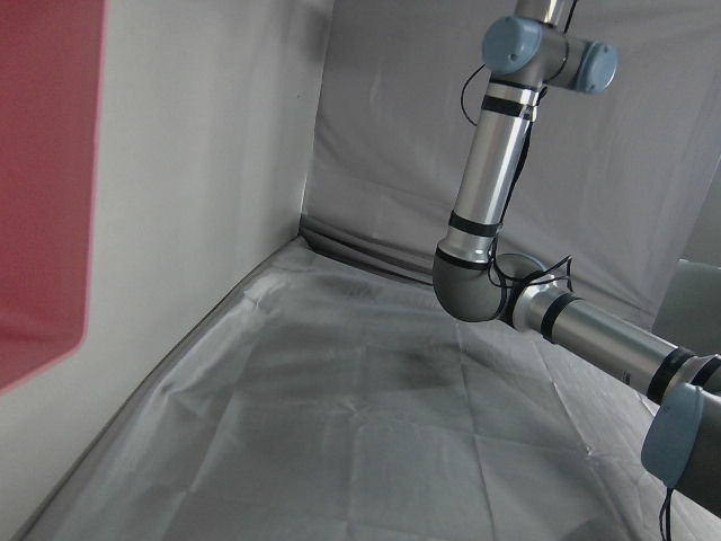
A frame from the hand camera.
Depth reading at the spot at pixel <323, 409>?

The depth is 0.745 metres.

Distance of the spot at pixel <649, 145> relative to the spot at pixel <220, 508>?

I'd say 1.162 metres.

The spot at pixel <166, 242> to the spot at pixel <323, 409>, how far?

Estimated: 0.316 metres.

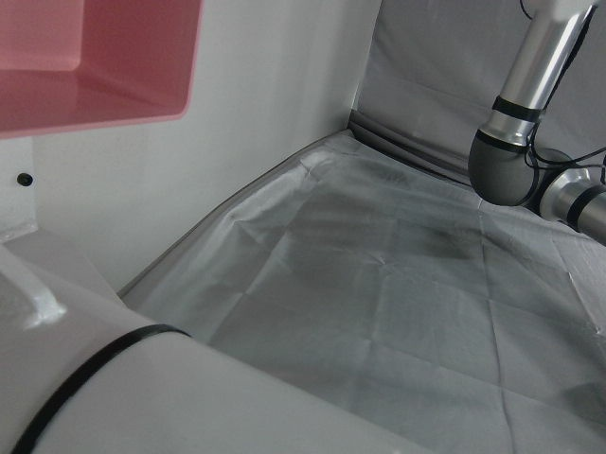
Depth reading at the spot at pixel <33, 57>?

The depth is 0.317 metres.

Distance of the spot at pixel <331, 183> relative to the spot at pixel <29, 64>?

I'd say 0.689 metres.

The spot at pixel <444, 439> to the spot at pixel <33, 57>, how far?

Estimated: 0.523 metres.

